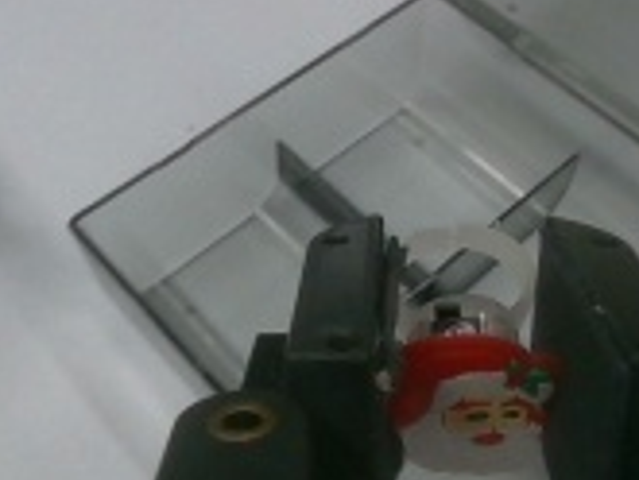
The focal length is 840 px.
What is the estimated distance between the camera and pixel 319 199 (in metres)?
0.24

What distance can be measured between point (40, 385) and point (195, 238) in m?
0.06

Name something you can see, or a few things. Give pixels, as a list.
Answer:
- small Santa ring [470, 400]

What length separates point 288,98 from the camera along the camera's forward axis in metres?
0.22

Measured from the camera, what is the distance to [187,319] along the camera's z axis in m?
0.23

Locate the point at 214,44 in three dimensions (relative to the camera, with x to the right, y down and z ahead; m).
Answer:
(-0.035, -0.067, 0.291)

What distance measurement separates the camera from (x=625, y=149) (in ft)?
0.71

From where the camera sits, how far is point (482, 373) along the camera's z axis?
0.08 metres

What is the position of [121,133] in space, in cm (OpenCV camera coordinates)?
(-6.2, -3.3, 27.1)

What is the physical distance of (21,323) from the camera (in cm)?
23.5

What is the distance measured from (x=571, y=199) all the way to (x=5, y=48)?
19.3 centimetres

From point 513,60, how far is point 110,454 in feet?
0.49

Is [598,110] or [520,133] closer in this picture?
[598,110]

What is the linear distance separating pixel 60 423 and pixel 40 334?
0.089ft

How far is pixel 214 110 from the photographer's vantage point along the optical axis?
0.903ft

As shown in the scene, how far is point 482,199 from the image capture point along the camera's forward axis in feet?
0.82
